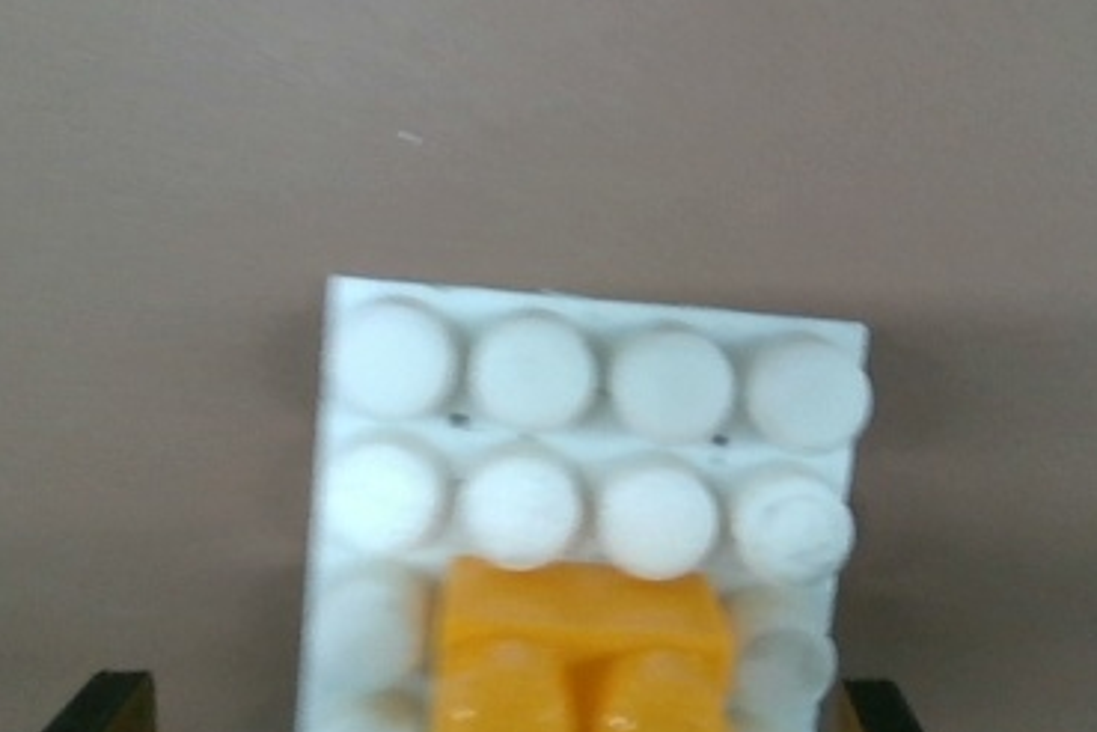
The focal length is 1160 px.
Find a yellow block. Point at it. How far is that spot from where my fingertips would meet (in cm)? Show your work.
Where the fingertips would meet: at (501, 701), depth ≈ 16.4 cm
Yellow block: at (569, 662), depth ≈ 23.8 cm
Ahead = object depth - fingertip depth = 23.8 - 16.4 = 7.4 cm
Right of the fingertips ≈ 0.9 cm
Down from the fingertips ≈ 2.0 cm
Total distance = sqrt(ahead^2 + right^2 + down^2) = sqrt(7.4^2 + 0.9^2 + 2.0^2) = 7.7 cm
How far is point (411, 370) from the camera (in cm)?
26.1
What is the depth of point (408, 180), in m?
0.274
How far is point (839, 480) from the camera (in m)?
0.269
